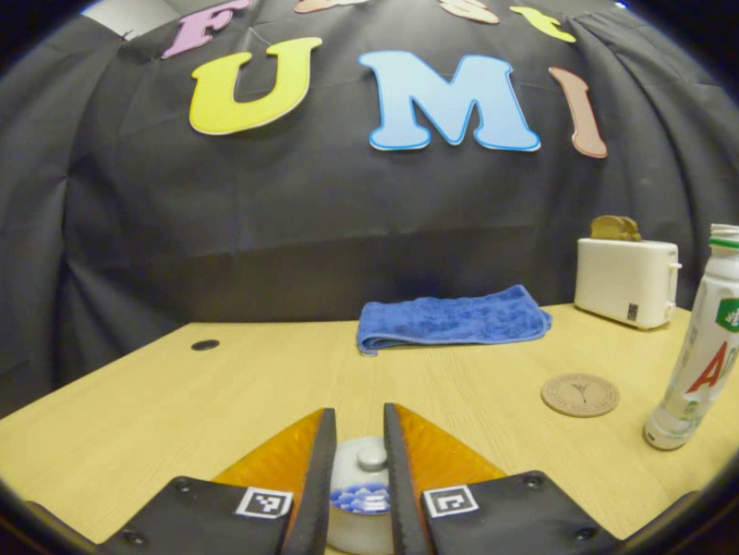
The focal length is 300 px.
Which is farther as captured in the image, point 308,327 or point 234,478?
point 308,327

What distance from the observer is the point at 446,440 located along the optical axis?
0.312 feet

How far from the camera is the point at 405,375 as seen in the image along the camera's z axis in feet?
1.166

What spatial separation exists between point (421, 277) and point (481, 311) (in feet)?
0.494

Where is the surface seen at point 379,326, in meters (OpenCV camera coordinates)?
(0.017, 0.091, 0.479)

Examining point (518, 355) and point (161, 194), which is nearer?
point (518, 355)

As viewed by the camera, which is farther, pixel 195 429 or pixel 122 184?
pixel 122 184

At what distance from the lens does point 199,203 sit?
552mm

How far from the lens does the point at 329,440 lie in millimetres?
103

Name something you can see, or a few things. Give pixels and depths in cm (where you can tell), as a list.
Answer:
- small white teapot (360, 523)
- white toaster (627, 281)
- round coaster (581, 394): 22.6 cm
- lid knob (372, 452): 9.7 cm
- wooden table (177, 409): 25.6 cm
- folded blue towel (450, 319): 48.4 cm

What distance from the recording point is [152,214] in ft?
1.788

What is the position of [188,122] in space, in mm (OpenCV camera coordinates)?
(-428, -431, 514)

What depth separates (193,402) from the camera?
10.89 inches

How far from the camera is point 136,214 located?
53.9 cm

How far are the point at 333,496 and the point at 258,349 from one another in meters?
0.446

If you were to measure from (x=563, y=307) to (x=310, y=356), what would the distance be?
553mm

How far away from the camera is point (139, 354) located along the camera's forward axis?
42.0cm

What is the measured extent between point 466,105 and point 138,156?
0.800 m
